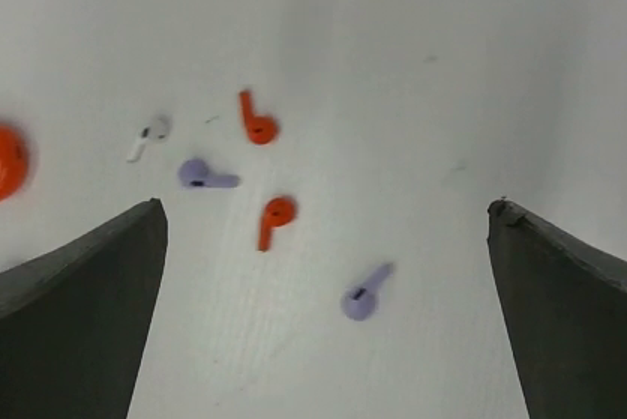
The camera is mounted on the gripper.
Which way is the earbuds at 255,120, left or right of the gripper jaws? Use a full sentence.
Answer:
In this image, the earbuds at 255,120 sits on the gripper's left.
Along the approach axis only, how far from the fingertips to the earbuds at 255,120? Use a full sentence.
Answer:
The axial distance from the jaws to the earbuds at 255,120 is 0.129 metres.
